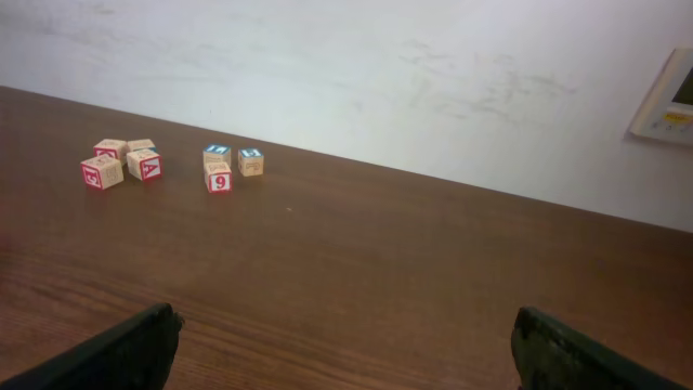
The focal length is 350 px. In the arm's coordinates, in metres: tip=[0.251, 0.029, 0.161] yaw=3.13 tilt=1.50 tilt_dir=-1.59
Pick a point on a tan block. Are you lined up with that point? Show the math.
Tan block: at (102, 168)
Going straight down, the gripper lands: below the picture
Gap right in the picture ≈ -0.278 m
Gap up in the picture ≈ 0.318 m
Picture right, in the arm's axes = (cos(yaw), sin(yaw)) = (cos(3.13), sin(3.13)) = (-1.000, 0.012)
Picture up, in the arm's axes = (-sin(yaw), cos(yaw)) = (-0.012, -1.000)
Move = gap right × picture right + gap up × picture up = -0.278 × (-1.000, 0.012) + 0.318 × (-0.012, -1.000) = (0.274, -0.321) m
Target = tip + move = (0.251, 0.029) + (0.274, -0.321) = (0.525, -0.292) m
Distance to move = √(0.274² + (-0.321)²) = 0.422 m
Lined up (within 0.02 m)? 0.422 ≥ 0.02, so no
